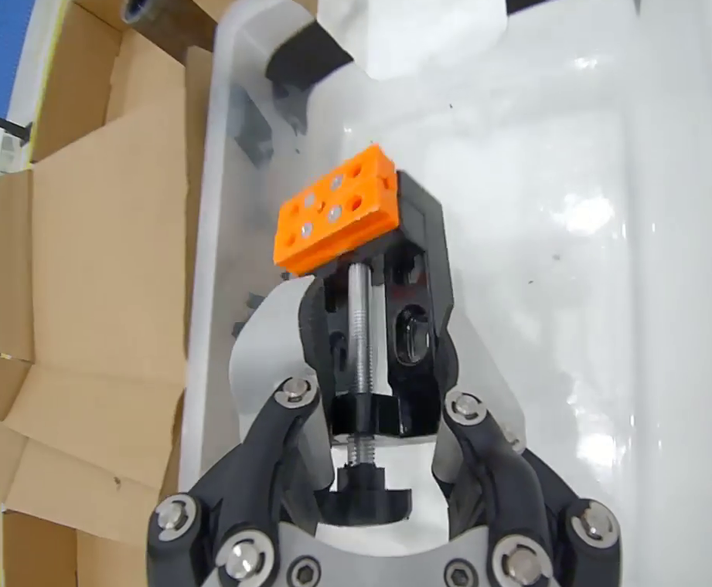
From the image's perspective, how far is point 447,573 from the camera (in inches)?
2.27

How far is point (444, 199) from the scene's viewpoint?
0.726ft

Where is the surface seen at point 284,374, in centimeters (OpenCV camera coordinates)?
(-2.0, 2.3, 10.3)

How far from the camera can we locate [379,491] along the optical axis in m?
0.110

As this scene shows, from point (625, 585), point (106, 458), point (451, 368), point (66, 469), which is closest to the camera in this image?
point (451, 368)

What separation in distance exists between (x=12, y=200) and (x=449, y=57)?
437mm

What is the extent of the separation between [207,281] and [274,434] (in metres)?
0.114

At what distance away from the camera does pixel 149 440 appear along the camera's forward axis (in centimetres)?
24.3

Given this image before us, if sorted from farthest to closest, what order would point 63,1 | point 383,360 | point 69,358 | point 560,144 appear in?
point 63,1, point 69,358, point 560,144, point 383,360

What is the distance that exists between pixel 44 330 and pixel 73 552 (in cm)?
23.3

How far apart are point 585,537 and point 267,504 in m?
0.061

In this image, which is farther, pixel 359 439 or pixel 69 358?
pixel 69 358

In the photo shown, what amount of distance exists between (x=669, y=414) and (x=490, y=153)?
0.161 meters

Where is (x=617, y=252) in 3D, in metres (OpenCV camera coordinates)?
(0.128, -0.021, 0.174)

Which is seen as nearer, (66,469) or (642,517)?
(642,517)

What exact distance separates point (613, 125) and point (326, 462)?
8.33 inches

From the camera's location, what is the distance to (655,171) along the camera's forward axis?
0.562 ft

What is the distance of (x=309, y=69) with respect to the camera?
0.221m

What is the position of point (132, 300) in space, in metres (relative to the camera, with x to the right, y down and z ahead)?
(-0.169, 0.006, 0.284)

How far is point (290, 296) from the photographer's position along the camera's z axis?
0.392ft

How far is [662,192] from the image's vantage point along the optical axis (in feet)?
0.552

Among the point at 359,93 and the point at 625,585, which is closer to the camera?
the point at 625,585

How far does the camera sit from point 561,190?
7.51 inches
